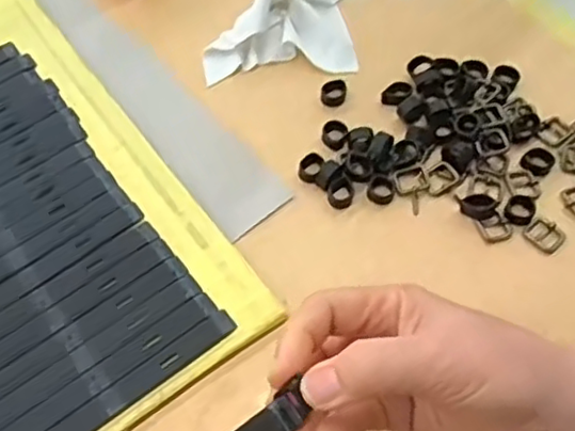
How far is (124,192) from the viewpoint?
44.1cm

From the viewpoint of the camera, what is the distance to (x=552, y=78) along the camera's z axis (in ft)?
1.657

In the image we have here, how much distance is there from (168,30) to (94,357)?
270 mm

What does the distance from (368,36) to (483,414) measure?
12.61 inches

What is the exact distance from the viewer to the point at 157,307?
0.396 m

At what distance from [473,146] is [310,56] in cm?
14.0

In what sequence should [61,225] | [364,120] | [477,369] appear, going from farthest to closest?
[364,120] → [61,225] → [477,369]

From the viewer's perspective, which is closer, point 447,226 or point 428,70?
point 447,226

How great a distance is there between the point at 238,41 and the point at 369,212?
0.561ft

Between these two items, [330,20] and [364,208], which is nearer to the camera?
[364,208]

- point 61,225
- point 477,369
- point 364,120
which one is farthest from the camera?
point 364,120

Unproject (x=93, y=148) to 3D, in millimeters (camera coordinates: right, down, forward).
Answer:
(-135, -46, 460)

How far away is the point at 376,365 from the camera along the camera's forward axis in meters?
0.275

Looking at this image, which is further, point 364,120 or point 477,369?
point 364,120

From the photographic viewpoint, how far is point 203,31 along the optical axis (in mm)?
522

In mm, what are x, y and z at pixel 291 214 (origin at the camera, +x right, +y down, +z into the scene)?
(2, 0, 443)

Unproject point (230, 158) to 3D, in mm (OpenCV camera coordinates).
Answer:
(-40, -39, 461)

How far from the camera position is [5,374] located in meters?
0.380

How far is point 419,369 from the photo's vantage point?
277mm

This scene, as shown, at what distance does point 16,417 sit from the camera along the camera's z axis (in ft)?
1.208

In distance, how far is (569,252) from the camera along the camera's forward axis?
437 mm

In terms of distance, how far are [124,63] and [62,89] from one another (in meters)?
0.050

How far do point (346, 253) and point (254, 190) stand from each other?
7.4 cm
